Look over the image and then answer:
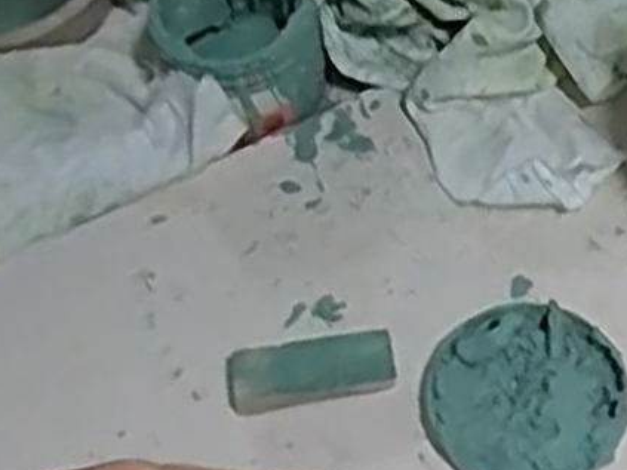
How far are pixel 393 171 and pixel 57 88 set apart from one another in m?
0.193

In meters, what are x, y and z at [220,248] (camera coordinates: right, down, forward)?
(-0.043, 0.006, 0.552)

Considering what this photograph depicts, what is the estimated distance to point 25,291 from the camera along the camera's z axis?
22.11 inches

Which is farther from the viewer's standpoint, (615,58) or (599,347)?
(615,58)

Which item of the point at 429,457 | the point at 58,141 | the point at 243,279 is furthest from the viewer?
the point at 58,141

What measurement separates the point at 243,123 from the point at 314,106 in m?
0.048

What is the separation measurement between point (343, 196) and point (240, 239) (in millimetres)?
53

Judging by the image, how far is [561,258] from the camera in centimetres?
53.0

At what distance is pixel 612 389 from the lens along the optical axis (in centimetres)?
48.2

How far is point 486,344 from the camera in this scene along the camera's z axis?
0.495 m

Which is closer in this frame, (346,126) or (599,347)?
(599,347)

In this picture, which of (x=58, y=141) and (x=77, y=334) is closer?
(x=77, y=334)

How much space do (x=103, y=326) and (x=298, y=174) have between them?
11.5cm

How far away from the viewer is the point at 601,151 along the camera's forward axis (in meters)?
0.549

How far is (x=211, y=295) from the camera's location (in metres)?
0.536

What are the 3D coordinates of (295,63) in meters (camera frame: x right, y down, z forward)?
(-0.009, -0.083, 0.568)

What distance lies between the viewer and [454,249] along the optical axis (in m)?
0.534

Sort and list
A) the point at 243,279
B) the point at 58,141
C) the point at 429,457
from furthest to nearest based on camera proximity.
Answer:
the point at 58,141, the point at 243,279, the point at 429,457

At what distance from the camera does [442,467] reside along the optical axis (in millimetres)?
487

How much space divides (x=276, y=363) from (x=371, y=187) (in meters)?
0.107

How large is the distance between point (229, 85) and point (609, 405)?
0.226m

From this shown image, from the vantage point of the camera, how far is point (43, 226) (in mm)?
580

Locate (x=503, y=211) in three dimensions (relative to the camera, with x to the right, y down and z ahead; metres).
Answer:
(0.087, -0.011, 0.538)
